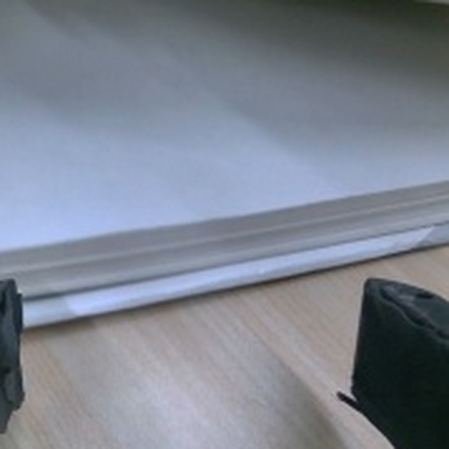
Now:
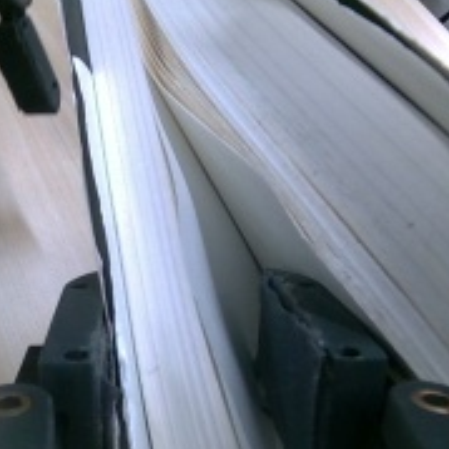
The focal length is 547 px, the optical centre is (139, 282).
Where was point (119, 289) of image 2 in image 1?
moved
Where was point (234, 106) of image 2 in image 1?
out of view
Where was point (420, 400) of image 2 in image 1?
on the gripper
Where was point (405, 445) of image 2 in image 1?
on the gripper
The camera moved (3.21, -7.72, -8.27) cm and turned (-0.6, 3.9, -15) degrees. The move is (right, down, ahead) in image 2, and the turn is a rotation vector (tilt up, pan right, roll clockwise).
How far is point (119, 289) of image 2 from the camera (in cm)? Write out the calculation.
Match in image 1: it moved, so can't triangulate
Estimated depth ≈ 9.2 cm
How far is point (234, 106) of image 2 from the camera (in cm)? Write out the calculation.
Match in image 1: out of view, so can't triangulate
Estimated depth ≈ 11.8 cm
